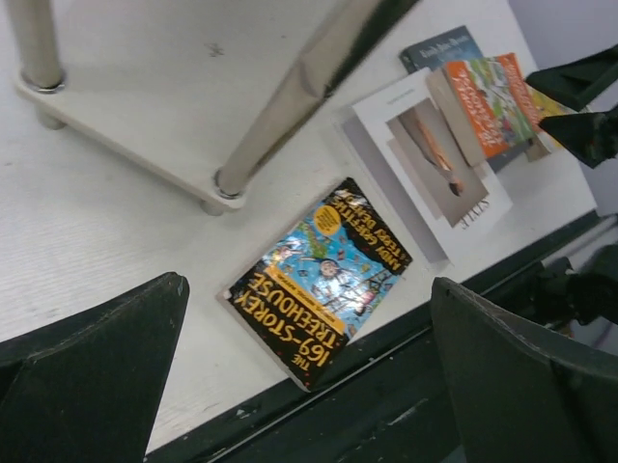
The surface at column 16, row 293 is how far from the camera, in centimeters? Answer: 33.6 cm
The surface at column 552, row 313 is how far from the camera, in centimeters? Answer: 55.8 cm
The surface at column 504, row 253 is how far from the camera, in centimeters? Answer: 59.0 cm
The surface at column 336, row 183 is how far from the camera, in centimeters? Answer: 49.2 cm
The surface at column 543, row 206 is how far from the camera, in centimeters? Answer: 65.3 cm
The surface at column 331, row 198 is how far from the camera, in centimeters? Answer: 45.8 cm
